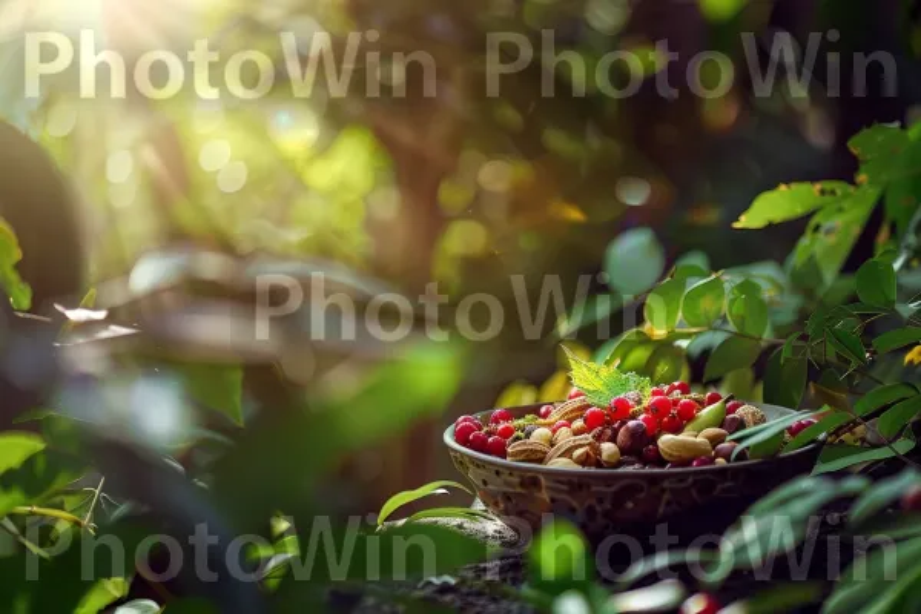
**Question:** Guess the length of the bowl of berries and nuts located at <627, 455>. Measure in mm.
**Answer:** Somewhere around 183 mm.

**Question:** How long does the bowl located at <625, 490> measure from end to end? Measure in mm.
**Answer:** Estimated 162 mm.

**Question:** Please give distance of the bowl located at <625, 490> from the bowl of berries and nuts located at <627, 455>. Measure in mm.
**Answer:** About 47 mm apart.

**Question:** If I'm looking through this camera, how far away is the bowl of berries and nuts located at <627, 455>? Measure in mm.
**Answer:** 771 mm.

